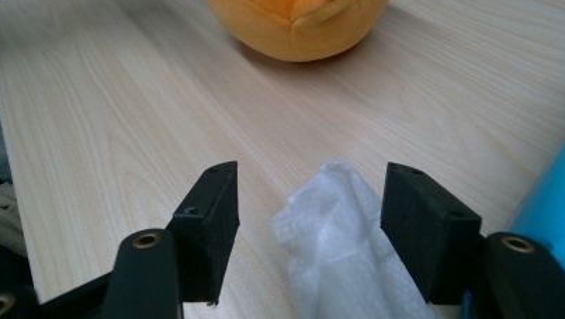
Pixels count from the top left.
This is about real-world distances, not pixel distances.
How far do you reckon pixel [325, 104] is from pixel [364, 86]?
That's roughly 3 centimeters.
What distance separates the wipe @ [345, 252] from the camera?
Somewhere near 13 centimeters.
How much more distant from the viewpoint is pixel [115, 49] than the toy @ [300, 21]?
Looks like 11 centimeters.
